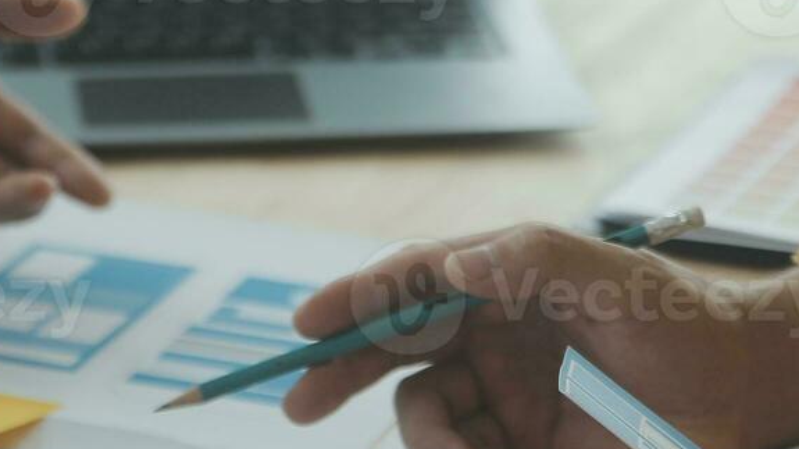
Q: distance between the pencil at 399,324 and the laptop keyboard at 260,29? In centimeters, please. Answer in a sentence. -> That's roughly 31.0 centimeters.
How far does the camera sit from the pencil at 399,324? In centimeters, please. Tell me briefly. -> Approximately 87.6 centimeters.
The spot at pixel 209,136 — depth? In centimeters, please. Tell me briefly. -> 111.3 centimeters, roughly.
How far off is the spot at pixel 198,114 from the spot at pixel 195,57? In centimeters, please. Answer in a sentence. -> My estimate is 4.1 centimeters.
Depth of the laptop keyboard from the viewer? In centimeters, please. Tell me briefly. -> Approximately 116.4 centimeters.
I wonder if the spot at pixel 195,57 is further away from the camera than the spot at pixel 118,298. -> yes
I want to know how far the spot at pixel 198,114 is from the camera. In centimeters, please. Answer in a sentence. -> That's 112.3 centimeters.
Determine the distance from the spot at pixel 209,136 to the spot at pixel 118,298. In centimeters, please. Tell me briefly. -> Somewhere around 13.8 centimeters.
